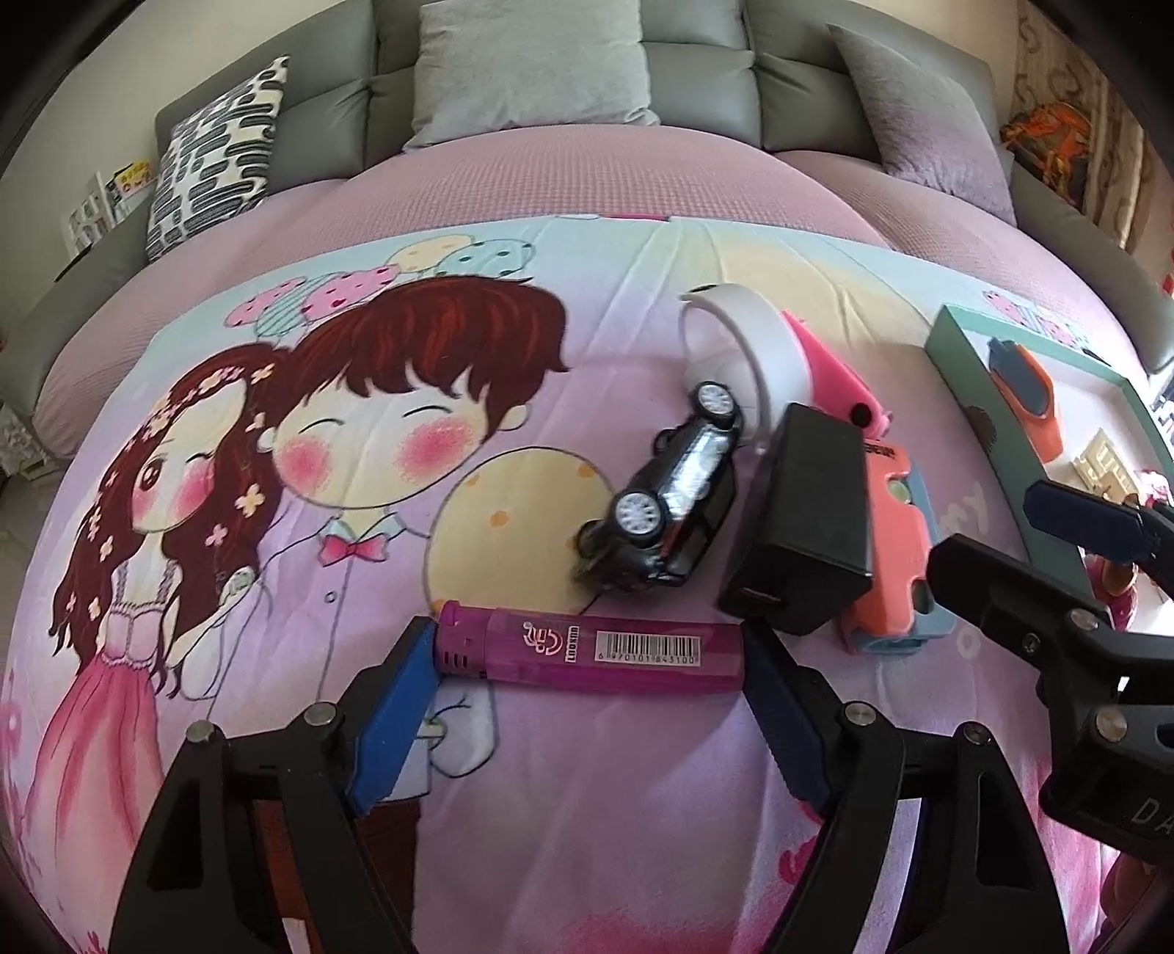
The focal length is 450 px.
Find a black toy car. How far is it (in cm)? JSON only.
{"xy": [658, 528], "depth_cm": 10.4}
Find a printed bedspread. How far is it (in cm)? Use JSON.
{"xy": [376, 432], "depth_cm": 15.5}
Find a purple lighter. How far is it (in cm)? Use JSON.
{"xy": [596, 654], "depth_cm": 10.5}
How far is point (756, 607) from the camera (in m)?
0.105
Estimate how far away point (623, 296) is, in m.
0.197
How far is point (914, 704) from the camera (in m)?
0.097
